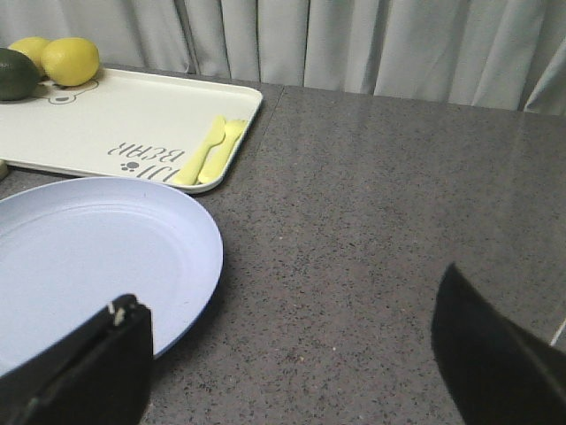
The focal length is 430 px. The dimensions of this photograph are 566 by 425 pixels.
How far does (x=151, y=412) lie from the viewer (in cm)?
27.9

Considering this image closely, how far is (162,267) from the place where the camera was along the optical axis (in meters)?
0.37

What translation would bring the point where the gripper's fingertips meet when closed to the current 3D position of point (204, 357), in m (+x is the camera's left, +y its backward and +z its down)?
(0.057, -0.195, 0.078)

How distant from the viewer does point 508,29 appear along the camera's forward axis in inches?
23.76

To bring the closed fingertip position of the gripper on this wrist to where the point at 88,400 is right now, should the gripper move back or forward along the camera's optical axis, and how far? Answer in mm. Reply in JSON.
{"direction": "back", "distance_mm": 31}

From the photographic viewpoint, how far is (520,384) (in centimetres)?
7.7

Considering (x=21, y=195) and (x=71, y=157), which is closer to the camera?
(x=21, y=195)

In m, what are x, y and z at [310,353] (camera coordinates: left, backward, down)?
(-0.022, -0.317, 0.110)

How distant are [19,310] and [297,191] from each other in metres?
0.28

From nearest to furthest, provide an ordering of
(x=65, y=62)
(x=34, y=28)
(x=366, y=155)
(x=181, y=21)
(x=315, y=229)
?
(x=315, y=229)
(x=366, y=155)
(x=65, y=62)
(x=181, y=21)
(x=34, y=28)

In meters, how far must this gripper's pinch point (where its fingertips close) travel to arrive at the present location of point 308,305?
0.24

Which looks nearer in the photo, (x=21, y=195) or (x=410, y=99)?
(x=21, y=195)

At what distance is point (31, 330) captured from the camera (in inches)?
12.57

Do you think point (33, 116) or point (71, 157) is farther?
point (33, 116)

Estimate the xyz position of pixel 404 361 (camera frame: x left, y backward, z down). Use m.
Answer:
(-0.090, -0.317, 0.115)

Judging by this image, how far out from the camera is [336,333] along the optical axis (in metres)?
0.33

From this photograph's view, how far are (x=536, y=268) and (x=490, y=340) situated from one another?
368 millimetres

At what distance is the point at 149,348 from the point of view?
0.379 ft

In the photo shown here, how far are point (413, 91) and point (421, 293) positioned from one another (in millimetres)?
413

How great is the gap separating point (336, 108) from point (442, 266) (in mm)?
325

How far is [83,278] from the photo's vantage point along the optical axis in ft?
1.18

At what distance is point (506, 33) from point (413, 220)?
348 mm

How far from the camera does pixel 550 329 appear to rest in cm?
34.7

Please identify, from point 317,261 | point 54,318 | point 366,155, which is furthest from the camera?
point 366,155

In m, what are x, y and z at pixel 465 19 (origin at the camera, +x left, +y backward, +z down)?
(-0.259, -0.614, -0.256)

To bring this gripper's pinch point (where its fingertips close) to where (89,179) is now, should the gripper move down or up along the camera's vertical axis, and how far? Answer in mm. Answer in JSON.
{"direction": "up", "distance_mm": 54}

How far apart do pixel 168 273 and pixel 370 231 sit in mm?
196
